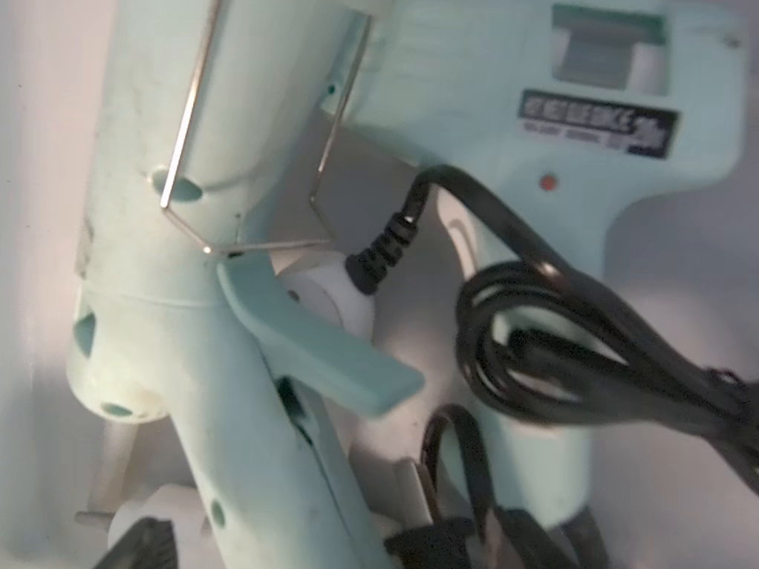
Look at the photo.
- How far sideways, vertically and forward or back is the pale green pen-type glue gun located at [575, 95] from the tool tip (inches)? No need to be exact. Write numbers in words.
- Two inches right, three inches up and one inch forward.
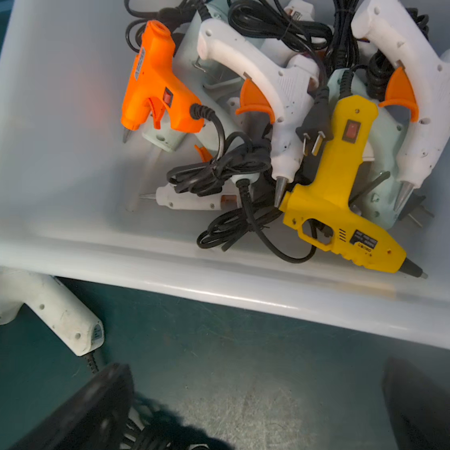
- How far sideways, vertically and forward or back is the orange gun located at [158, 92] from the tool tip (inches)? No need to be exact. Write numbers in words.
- Three inches left, three inches up and seven inches forward.
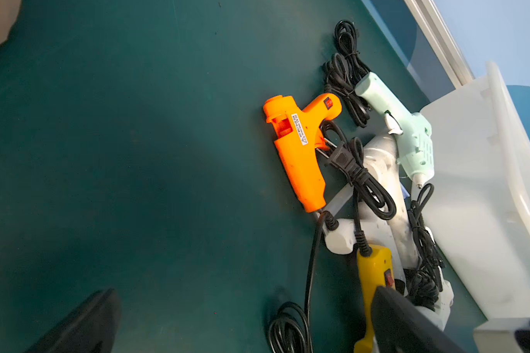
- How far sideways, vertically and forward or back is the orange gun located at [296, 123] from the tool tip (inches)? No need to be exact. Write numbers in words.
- Two inches right, zero inches up and five inches forward.
